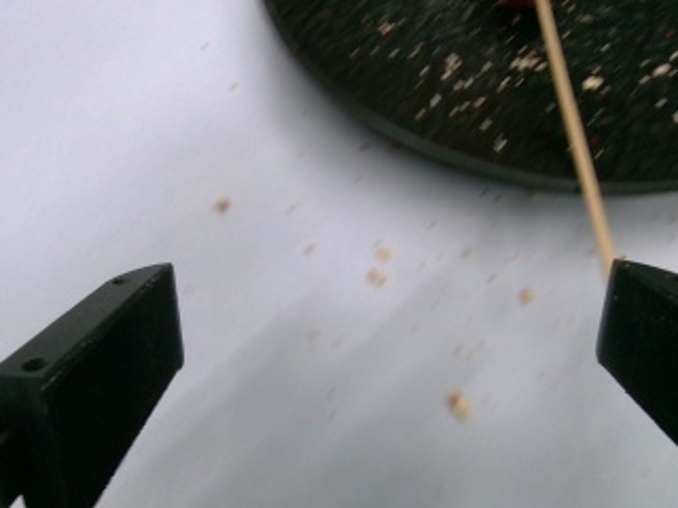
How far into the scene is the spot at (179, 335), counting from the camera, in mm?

Its depth is about 91 mm.

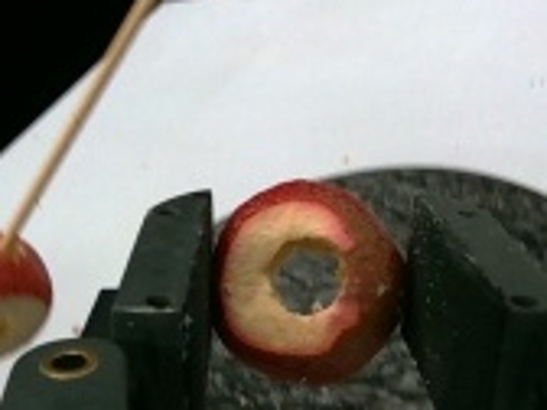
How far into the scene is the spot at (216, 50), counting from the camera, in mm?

Its depth is about 504 mm.

